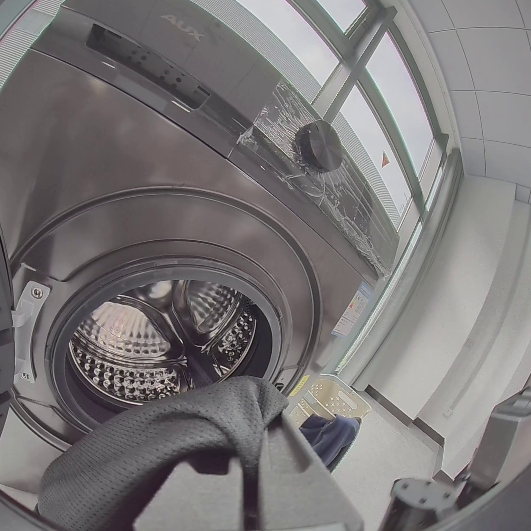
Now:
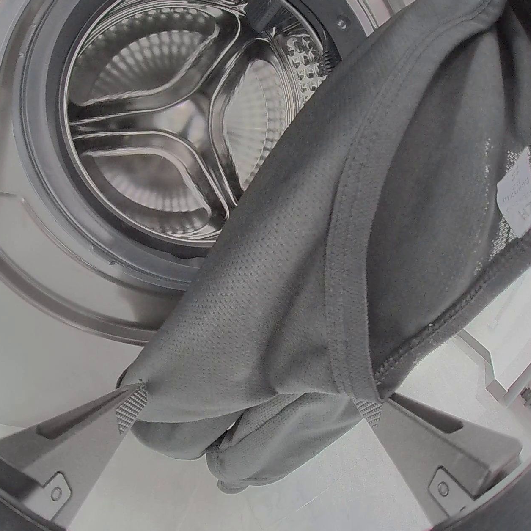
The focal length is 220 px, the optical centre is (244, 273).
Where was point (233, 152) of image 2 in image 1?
[192, 307]
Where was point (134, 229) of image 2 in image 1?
[110, 403]
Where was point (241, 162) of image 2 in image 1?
[198, 313]
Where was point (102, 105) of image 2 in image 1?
hidden
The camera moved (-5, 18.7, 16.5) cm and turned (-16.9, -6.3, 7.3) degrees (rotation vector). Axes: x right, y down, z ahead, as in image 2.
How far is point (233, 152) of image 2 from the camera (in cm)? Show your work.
In image 1: (192, 307)
Lens distortion: too large to triangulate
Depth by eye ≈ 42.8 cm
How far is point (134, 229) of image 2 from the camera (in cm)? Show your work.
In image 1: (110, 403)
Lens distortion: too large to triangulate
Depth by eye ≈ 20.7 cm
